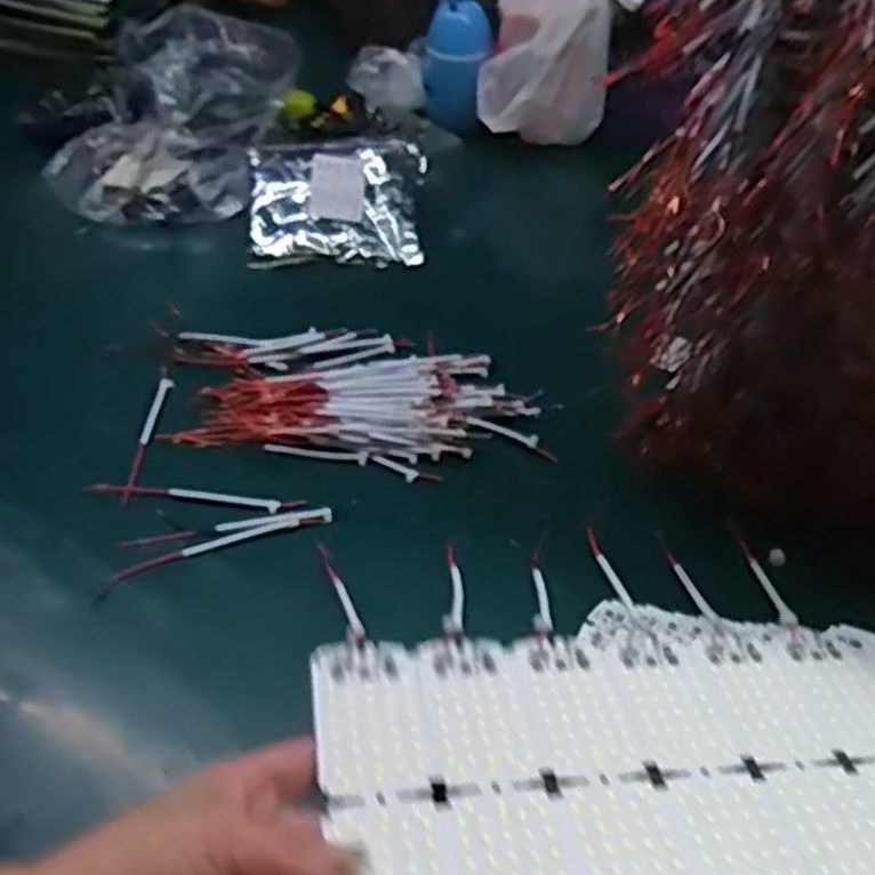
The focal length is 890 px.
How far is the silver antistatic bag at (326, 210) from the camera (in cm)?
84.7
